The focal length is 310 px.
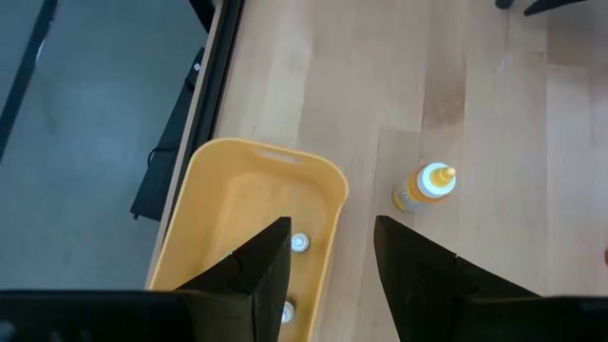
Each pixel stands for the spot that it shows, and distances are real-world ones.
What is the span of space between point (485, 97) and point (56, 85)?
168.8 centimetres

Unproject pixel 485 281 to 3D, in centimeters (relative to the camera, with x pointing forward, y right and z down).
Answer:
(6.1, 3.6, 2.2)

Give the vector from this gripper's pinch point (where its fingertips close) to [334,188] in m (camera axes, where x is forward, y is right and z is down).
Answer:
(0.184, 0.017, -0.005)

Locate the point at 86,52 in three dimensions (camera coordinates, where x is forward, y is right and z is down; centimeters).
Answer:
(139.1, -100.6, -55.5)

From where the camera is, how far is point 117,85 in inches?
52.78

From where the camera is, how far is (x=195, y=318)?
3.5cm

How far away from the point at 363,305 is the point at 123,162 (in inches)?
49.21

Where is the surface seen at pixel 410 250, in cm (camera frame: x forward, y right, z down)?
(7.7, 2.6, 1.9)

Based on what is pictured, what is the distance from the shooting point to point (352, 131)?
35.8 cm

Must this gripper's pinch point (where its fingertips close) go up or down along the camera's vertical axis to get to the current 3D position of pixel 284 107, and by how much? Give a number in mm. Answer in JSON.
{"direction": "up", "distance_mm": 98}

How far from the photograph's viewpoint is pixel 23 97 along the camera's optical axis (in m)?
1.352

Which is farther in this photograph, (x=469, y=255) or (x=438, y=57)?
(x=438, y=57)

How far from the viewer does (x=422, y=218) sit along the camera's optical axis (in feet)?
1.091

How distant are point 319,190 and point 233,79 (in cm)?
17.7

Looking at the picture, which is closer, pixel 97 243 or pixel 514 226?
pixel 514 226

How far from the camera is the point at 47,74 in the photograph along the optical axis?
1.374 m

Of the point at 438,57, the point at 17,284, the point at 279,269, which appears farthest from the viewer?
the point at 17,284

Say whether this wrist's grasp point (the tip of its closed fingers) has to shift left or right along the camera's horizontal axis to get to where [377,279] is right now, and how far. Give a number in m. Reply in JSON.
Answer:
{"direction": "right", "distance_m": 0.064}

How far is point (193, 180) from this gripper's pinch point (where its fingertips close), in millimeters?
204

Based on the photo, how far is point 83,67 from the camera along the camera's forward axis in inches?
54.04

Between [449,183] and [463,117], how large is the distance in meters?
0.151

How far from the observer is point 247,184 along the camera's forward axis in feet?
1.130

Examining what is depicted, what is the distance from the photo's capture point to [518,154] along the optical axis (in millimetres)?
343

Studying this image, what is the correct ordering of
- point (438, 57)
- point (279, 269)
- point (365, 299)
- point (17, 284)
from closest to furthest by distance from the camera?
point (279, 269) < point (365, 299) < point (438, 57) < point (17, 284)

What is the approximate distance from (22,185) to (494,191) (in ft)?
5.417

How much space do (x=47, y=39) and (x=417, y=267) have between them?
1.940 meters
